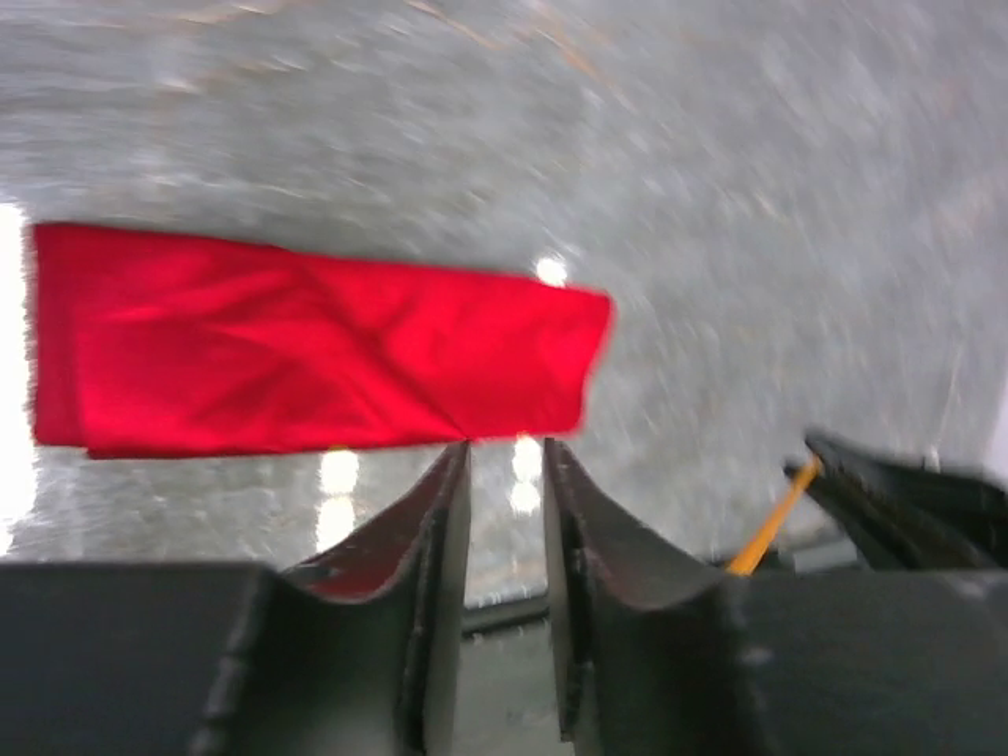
* **depth of the red cloth at [186, 345]:** 22 cm.
* **the red cloth at [186, 345] length:** 23 cm.
* **true width of the red cloth at [186, 345]:** 8 cm.
